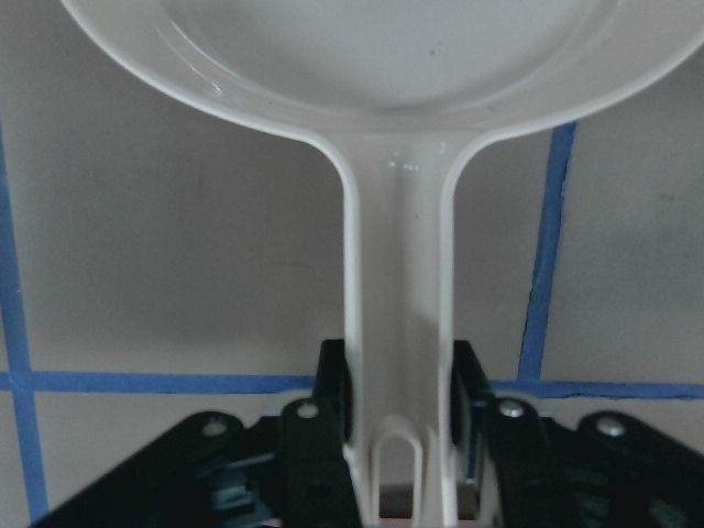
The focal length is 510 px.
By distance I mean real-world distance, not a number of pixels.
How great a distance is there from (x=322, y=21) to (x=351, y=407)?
0.13 meters

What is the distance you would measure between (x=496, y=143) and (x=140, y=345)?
0.600ft

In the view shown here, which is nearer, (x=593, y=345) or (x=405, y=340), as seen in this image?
(x=405, y=340)

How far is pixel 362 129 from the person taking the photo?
0.15 m

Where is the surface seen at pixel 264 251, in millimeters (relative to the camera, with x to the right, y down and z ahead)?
(-41, -5, 226)

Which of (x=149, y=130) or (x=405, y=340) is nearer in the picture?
(x=405, y=340)

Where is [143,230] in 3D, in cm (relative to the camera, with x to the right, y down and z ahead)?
(-9.3, -1.4, 22.2)

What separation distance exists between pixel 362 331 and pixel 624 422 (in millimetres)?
66

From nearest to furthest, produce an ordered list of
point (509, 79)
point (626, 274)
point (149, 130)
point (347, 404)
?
point (347, 404)
point (509, 79)
point (149, 130)
point (626, 274)

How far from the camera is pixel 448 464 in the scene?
138 mm

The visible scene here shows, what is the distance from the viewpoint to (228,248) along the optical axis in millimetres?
225

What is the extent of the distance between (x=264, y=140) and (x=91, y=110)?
7.3cm

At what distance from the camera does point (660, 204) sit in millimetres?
233

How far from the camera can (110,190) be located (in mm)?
218

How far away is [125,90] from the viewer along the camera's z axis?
0.21 meters

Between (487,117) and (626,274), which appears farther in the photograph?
(626,274)

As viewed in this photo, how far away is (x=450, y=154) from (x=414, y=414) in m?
0.07

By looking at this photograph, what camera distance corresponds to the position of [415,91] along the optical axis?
0.18 m

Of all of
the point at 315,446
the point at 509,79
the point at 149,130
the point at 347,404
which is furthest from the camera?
the point at 149,130

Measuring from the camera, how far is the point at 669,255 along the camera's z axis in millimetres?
236

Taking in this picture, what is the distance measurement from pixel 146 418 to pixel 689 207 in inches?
10.59

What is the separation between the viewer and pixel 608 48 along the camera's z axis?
0.16 m

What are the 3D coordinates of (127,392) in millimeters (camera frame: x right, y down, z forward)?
(-105, 59, 232)
